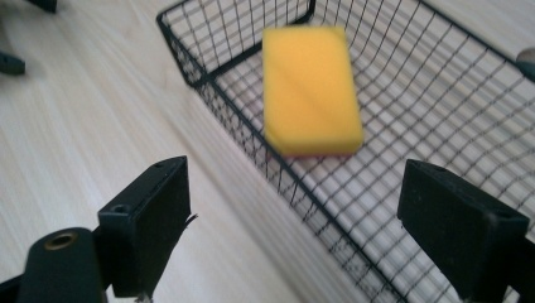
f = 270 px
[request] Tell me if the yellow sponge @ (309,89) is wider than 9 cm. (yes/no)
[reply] no
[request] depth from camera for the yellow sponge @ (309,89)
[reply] Relative to the camera, the yellow sponge @ (309,89) sits at a depth of 0.204 m.
